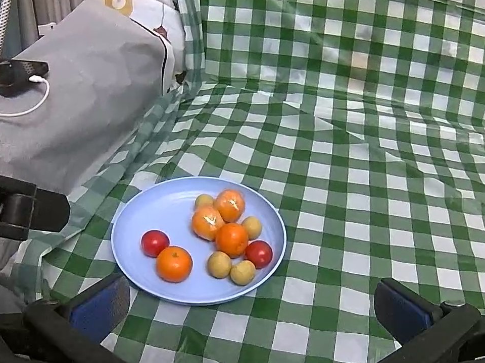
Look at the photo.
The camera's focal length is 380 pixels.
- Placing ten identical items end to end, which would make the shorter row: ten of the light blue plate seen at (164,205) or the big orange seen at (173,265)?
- the big orange
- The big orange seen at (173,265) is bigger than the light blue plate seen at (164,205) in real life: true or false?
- false
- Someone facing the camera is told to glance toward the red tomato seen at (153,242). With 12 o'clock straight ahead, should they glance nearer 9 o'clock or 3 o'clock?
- 3 o'clock
